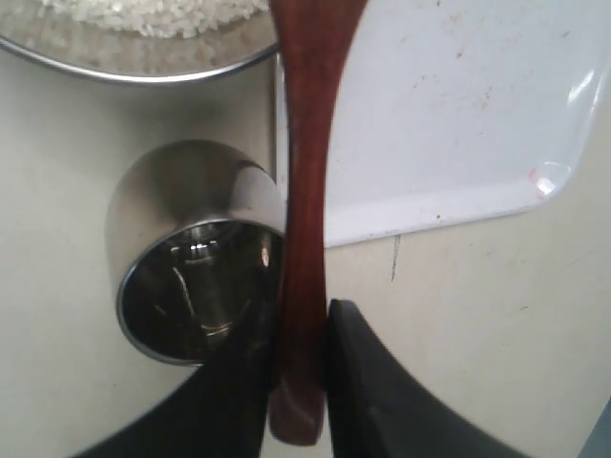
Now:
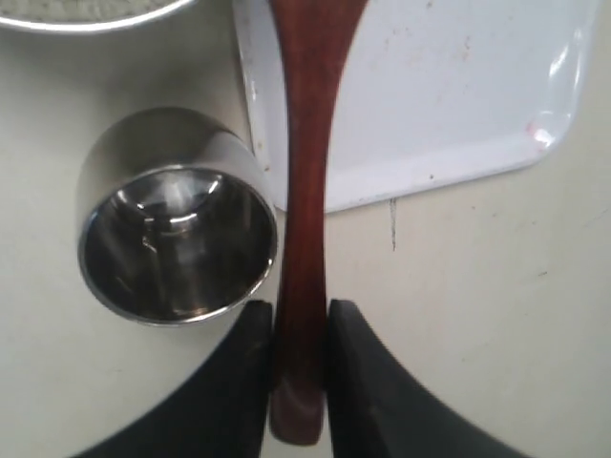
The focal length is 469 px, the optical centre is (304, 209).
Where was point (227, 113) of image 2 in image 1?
[254, 145]
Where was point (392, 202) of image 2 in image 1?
[397, 238]
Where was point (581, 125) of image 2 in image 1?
[579, 175]
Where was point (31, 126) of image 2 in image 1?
[63, 150]
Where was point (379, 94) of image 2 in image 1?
[399, 138]
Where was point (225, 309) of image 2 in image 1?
hidden
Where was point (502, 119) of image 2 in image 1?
[508, 167]
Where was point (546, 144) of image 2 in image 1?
[545, 192]
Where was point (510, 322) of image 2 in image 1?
[491, 350]
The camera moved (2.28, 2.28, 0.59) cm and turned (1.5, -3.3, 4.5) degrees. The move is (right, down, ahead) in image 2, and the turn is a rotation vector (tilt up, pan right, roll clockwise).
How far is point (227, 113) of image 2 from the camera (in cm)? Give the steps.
Same point in image 1: (254, 145)
Lens distortion: small
Without the rotation = (254, 145) rotated by (-1.5, 3.3, -4.5) degrees = (277, 161)
Parallax in x = 277 − 227 = 50 px
Pixels from centre = 277 − 304 = -27 px
Depth = (focal length × move right − pixels from centre × move ahead) / parallax = (469 × 2.28 − (-27) × 0.59) / 50 = (1069.32 − (-15.93)) / 50 = 1085.25 / 50 = 21.7 cm
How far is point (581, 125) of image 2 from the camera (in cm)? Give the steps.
Same point in image 1: (579, 175)
Lens distortion: small
Without the rotation = (579, 175) rotated by (-1.5, 3.3, -4.5) degrees = (613, 163)
Parallax in y = 163 − 125 = 38 px
Pixels from centre = 163 − 209 = -46 px
Depth = (focal length × move down − pixels from centre × move ahead) / parallax = (469 × 2.28 − (-46) × 0.59) / 38 = (1069.32 − (-27.14)) / 38 = 1096.46 / 38 = 28.9 cm
